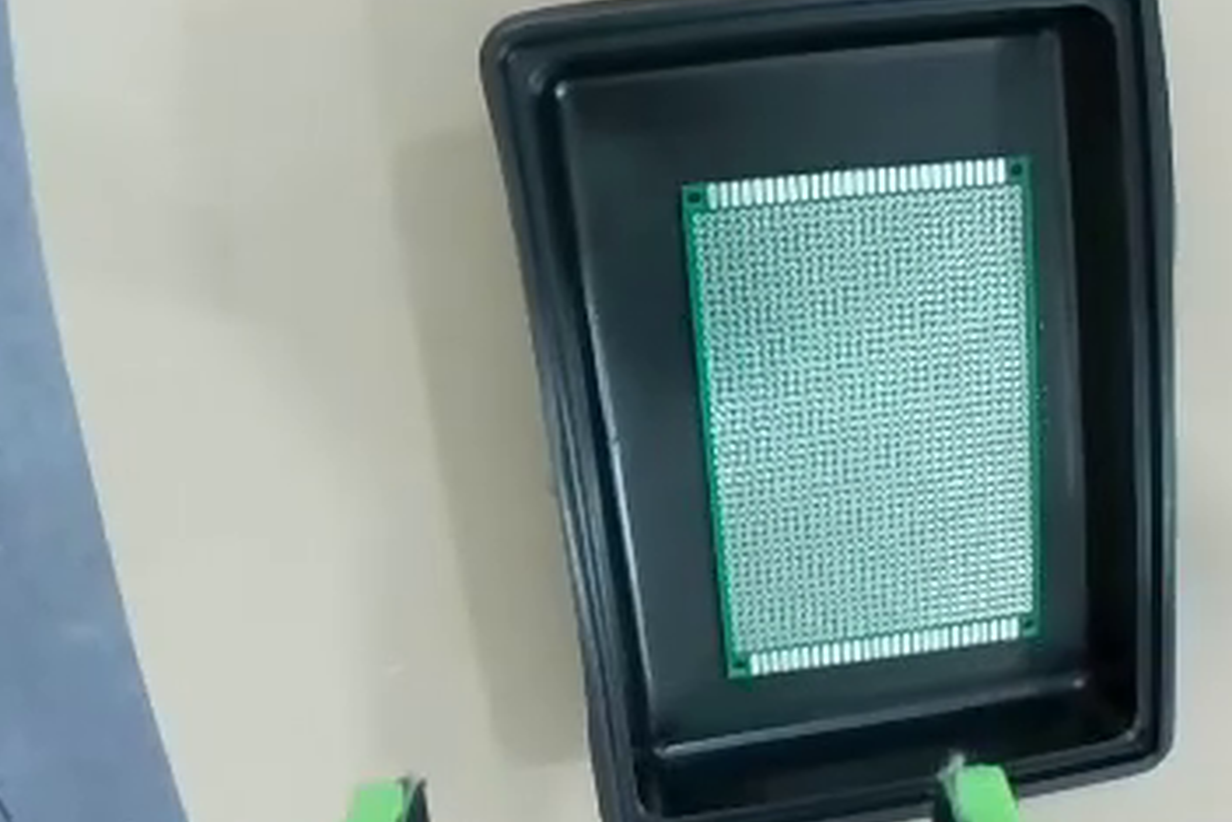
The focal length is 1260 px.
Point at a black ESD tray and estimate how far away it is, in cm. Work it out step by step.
Location: (624, 103)
Edge pixels: (550, 441), (1169, 346)
Apparent size = √((1169 - 550)² + (441 - 346)²) = 626 px
Real size ≈ 13.3 cm
Depth = focal length · real size / apparent size = 1260 · 13.3 / 626 = 26.8 cm
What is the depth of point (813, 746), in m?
0.303
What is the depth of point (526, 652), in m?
0.302
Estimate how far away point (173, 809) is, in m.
1.263
